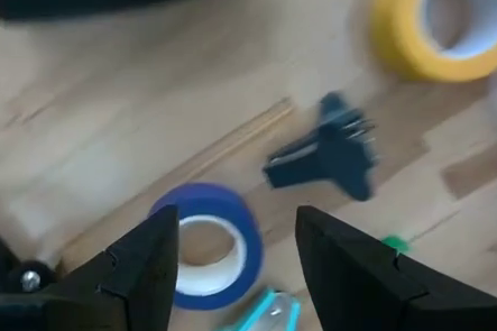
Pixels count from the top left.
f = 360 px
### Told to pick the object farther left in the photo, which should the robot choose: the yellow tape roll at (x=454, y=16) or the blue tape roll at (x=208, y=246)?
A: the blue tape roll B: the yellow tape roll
A

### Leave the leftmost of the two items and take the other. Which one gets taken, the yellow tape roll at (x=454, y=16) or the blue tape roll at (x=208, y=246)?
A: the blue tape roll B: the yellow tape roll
B

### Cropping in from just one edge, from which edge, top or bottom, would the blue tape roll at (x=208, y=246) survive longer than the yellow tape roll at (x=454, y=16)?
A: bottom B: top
B

